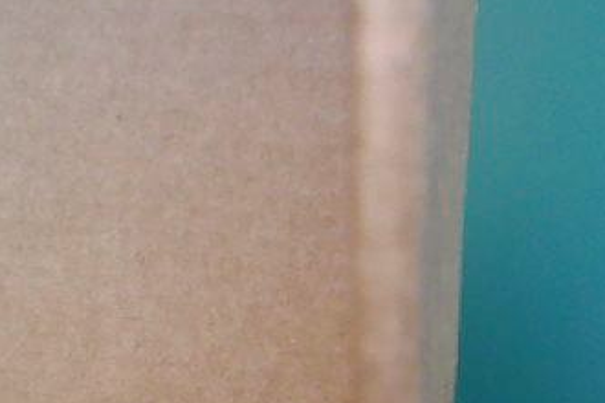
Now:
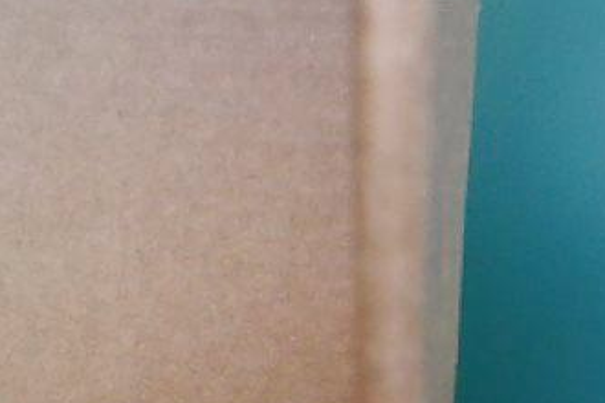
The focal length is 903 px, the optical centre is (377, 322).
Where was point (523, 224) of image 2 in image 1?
out of view
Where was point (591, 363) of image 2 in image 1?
out of view
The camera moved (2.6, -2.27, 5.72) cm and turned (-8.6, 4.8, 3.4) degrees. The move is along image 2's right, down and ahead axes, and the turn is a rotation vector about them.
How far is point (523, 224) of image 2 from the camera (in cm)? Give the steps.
Same point in image 1: out of view, so can't triangulate
Estimated depth ≈ 32.3 cm
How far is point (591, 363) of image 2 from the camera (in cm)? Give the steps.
Same point in image 1: out of view, so can't triangulate
Estimated depth ≈ 30.9 cm
